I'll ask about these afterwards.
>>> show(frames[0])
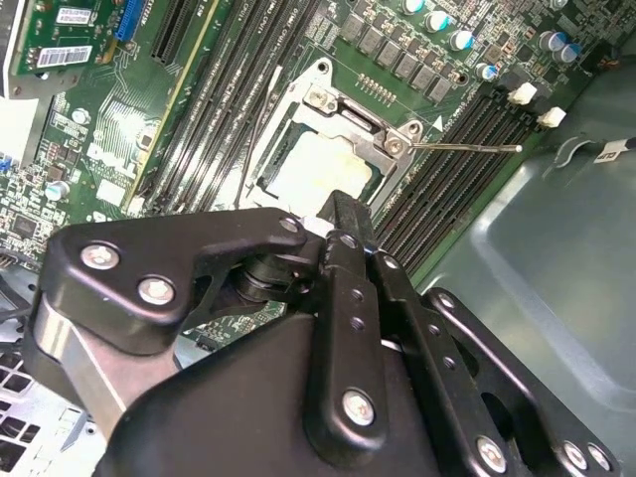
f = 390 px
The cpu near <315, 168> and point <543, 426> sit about 0.155 metres from each other.
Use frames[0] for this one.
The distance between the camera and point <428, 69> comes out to 0.188 metres.
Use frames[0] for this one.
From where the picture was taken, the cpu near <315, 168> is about 0.209 metres away.
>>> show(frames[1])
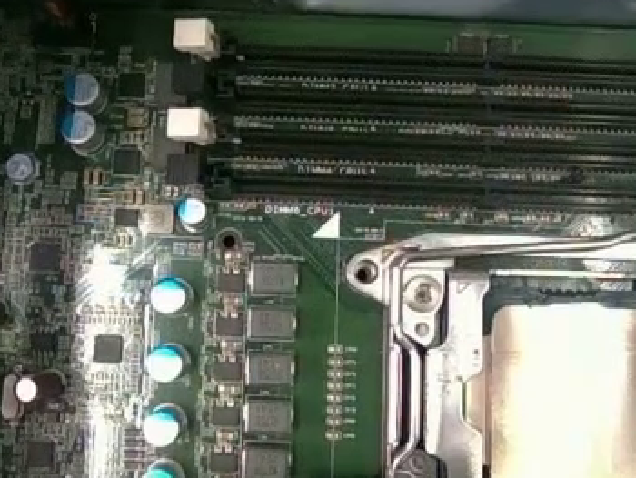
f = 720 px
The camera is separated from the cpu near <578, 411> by 0.162 metres.
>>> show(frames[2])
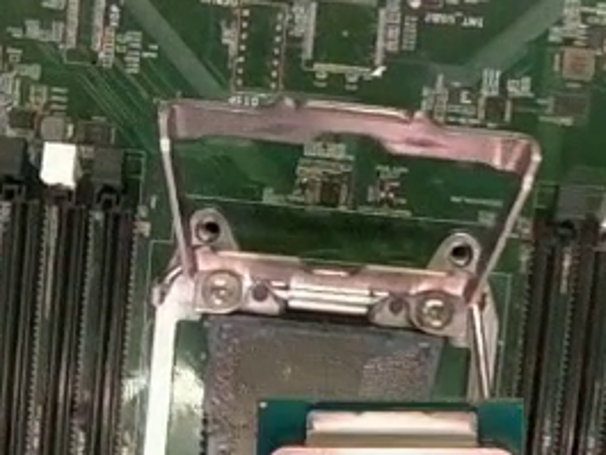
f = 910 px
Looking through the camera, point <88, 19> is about 0.200 metres away.
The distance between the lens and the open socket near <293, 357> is 0.202 metres.
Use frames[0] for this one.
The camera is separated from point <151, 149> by 0.177 metres.
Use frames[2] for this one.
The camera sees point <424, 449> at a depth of 0.145 metres.
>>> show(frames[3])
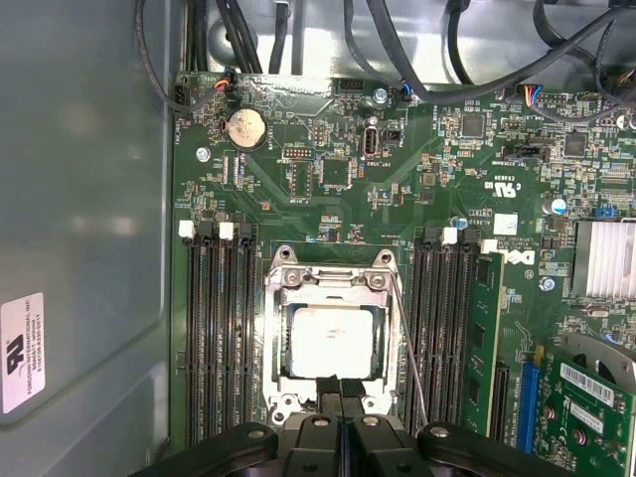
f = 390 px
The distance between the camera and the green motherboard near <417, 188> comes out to 0.220 metres.
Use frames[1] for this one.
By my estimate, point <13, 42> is 0.175 metres from the camera.
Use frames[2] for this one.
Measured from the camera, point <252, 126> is 0.200 metres away.
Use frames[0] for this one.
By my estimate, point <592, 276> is 0.155 metres from the camera.
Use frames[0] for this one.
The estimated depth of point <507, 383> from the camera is 0.097 metres.
